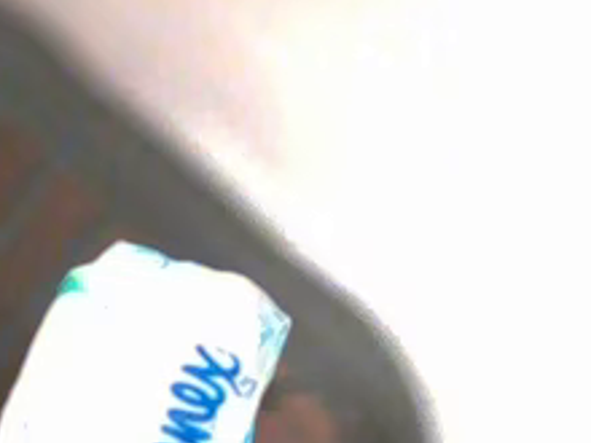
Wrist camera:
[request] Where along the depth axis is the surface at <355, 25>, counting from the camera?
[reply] 51.0 centimeters
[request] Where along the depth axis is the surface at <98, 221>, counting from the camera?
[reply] 36.9 centimeters
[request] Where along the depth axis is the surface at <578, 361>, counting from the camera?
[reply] 58.4 centimeters
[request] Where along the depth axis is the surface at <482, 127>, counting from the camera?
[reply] 51.7 centimeters
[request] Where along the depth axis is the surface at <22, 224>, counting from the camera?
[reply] 38.8 centimeters
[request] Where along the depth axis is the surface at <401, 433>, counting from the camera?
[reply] 35.1 centimeters
